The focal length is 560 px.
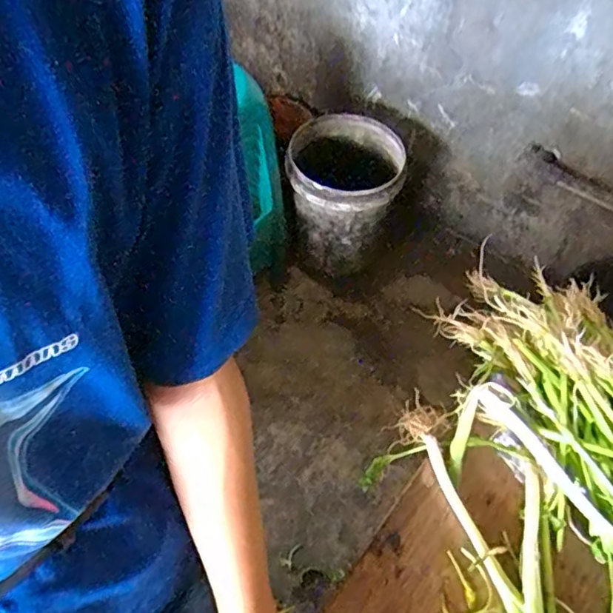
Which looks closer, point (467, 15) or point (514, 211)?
point (467, 15)

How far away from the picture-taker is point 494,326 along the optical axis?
2.082 feet

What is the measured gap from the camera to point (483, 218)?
1615 mm

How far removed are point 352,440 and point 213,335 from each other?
110.2 centimetres

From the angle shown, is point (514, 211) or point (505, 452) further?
point (514, 211)

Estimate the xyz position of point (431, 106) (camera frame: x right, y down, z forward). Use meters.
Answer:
(0.317, -0.506, 1.425)

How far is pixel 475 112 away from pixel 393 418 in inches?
30.69

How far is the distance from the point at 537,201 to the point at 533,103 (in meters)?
0.27

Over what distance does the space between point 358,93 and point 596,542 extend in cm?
129.0

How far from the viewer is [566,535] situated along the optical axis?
1.765 feet

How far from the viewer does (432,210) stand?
1.68 m

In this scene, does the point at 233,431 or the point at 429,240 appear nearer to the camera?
the point at 233,431

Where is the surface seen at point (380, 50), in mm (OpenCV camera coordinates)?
(186, -640, 1405)

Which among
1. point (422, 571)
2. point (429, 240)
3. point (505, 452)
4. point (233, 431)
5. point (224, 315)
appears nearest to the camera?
point (224, 315)

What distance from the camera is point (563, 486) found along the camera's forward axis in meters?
0.54

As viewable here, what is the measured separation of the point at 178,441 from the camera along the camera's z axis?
38.4 centimetres

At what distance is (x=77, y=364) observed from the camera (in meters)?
0.23

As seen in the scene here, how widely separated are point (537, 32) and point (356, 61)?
48.4cm

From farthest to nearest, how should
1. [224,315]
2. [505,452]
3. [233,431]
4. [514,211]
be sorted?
[514,211] → [505,452] → [233,431] → [224,315]

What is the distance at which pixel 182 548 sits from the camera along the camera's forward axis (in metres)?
0.43

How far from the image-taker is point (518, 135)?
1335mm

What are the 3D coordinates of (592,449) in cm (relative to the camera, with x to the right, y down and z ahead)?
(27.7, 13.9, 54.4)

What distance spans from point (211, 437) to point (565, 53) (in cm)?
112.0
